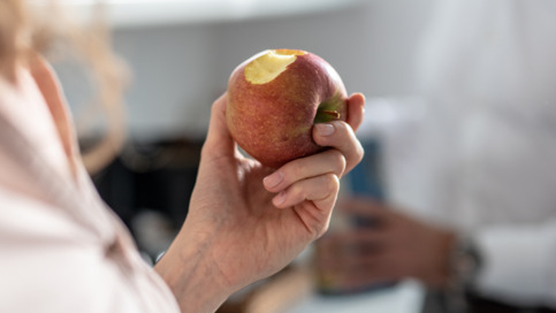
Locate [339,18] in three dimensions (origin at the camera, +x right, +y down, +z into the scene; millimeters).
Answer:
(206, -465, 2441)

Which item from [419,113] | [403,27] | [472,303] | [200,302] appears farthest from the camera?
[403,27]

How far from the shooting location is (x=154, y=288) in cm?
45

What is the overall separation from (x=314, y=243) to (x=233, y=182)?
3.04 feet

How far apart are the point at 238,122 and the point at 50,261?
0.29 meters

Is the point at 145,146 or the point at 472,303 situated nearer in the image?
the point at 472,303

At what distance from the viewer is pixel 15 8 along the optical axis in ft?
1.16

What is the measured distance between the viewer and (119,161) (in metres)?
1.78

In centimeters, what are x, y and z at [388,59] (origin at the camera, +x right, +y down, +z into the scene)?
(36, -32, 238)

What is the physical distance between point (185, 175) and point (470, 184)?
2.29 ft

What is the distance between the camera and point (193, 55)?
7.93ft

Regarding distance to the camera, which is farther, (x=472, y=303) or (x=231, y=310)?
(x=231, y=310)

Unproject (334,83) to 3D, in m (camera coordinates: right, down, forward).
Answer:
(0.05, -0.06, 0.63)

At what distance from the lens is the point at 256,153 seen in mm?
632

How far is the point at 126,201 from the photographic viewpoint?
179 cm

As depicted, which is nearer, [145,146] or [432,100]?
[432,100]

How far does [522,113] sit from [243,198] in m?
0.82

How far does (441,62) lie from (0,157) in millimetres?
1262

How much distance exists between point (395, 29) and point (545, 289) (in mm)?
1281

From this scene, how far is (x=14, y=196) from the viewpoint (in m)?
0.36

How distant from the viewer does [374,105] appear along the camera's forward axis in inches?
77.8

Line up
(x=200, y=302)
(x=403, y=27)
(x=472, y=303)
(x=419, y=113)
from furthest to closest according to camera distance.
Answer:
(x=403, y=27) > (x=419, y=113) > (x=472, y=303) > (x=200, y=302)

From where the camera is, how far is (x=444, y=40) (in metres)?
1.53
